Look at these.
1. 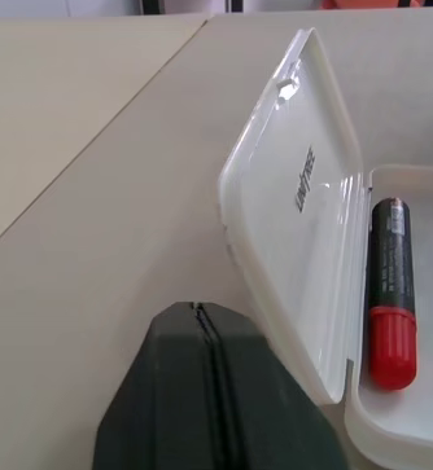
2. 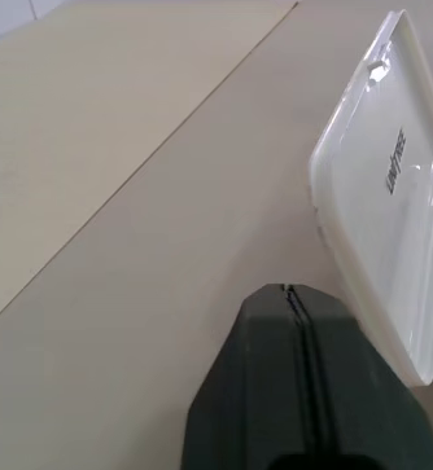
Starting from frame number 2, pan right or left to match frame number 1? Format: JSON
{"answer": "right"}

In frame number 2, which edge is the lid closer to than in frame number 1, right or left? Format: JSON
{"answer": "right"}

